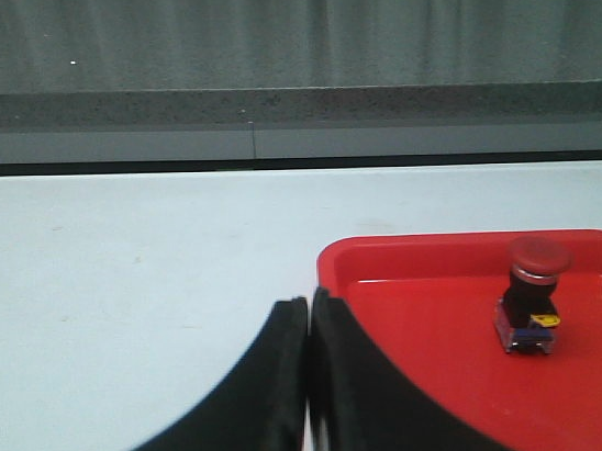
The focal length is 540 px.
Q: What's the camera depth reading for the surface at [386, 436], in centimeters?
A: ~6.3 centimetres
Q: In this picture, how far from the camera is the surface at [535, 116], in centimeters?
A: ~58.7 centimetres
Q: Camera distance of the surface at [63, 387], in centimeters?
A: ~36.0 centimetres
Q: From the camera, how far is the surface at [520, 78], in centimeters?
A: ~57.7 centimetres
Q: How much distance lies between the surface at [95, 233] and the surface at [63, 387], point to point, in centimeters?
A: ~18.4 centimetres
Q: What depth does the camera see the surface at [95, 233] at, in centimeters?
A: ~51.1 centimetres
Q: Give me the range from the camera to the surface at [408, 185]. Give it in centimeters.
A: ~58.0 centimetres
